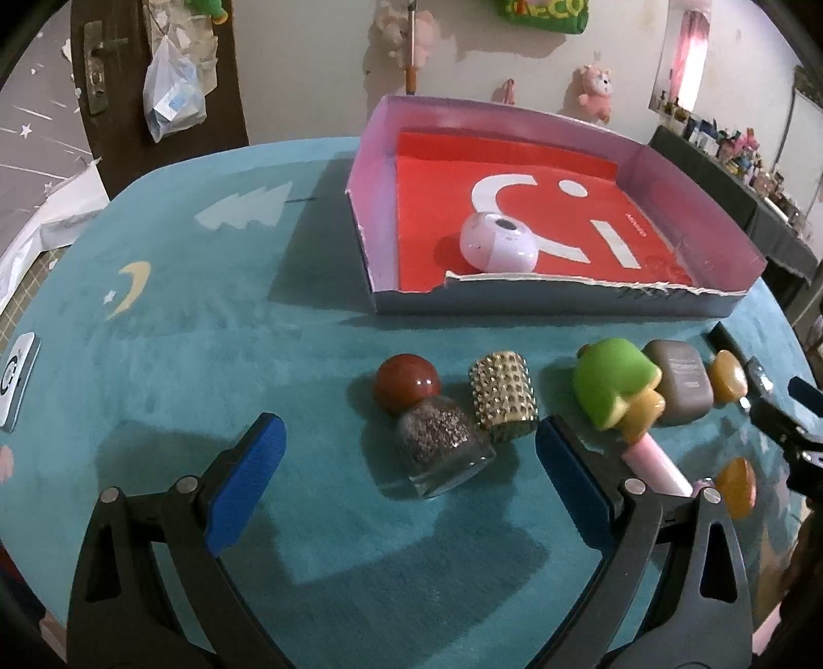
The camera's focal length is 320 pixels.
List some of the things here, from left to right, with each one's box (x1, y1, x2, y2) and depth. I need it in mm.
1. pink cardboard box: [347, 96, 766, 318], 152 mm
2. brown ball: [374, 354, 441, 416], 114 mm
3. clear glitter jar: [397, 396, 496, 498], 97 mm
4. white round toy: [460, 213, 539, 273], 157 mm
5. gold studded cylinder: [469, 351, 539, 442], 111 mm
6. green toy: [573, 338, 665, 444], 109 mm

